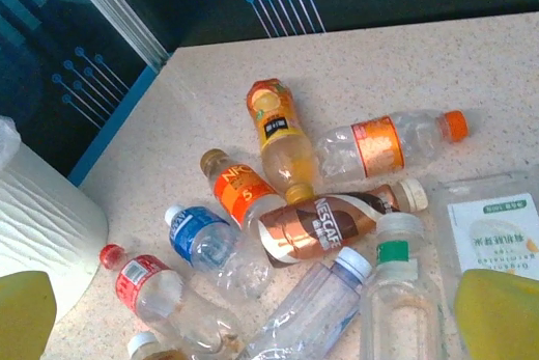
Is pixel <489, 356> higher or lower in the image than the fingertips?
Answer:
lower
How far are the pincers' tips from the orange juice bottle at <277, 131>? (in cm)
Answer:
39.4 cm
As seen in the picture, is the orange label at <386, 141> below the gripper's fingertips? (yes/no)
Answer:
no
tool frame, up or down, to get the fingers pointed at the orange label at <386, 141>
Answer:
down
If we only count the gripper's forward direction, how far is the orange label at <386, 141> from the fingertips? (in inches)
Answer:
11.9 in
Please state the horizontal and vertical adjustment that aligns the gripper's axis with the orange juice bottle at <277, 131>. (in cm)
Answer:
right 3.3 cm, down 13.2 cm
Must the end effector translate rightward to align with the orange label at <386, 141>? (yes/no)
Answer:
yes
